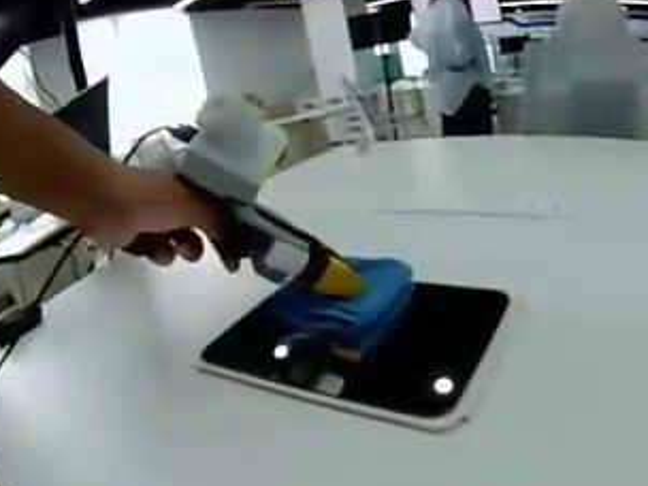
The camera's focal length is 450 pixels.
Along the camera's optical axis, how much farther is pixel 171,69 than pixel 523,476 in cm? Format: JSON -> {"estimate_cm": 487.2}
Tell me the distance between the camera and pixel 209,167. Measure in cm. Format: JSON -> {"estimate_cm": 31.9}
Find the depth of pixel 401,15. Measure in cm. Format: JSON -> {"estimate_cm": 375.1}
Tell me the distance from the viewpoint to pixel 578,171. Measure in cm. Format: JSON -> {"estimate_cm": 67.7}
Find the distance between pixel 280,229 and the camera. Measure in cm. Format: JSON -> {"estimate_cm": 36.3}
